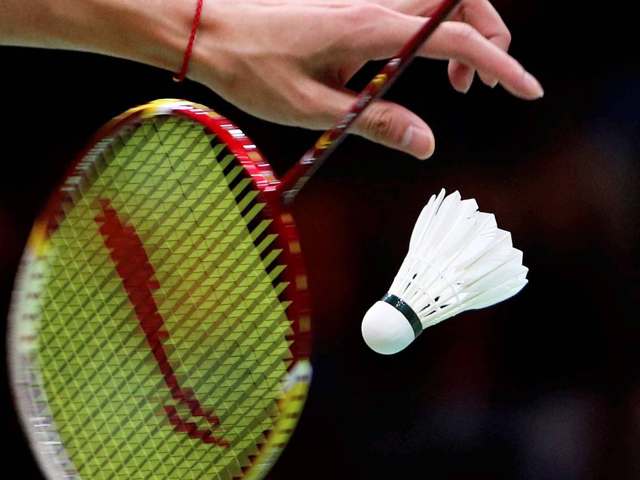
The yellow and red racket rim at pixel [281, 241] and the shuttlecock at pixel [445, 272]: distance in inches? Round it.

5

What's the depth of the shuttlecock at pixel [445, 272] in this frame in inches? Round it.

27

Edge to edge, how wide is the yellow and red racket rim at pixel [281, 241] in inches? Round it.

7

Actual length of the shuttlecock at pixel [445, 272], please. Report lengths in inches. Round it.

3

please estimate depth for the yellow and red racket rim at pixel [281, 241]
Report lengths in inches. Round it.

23

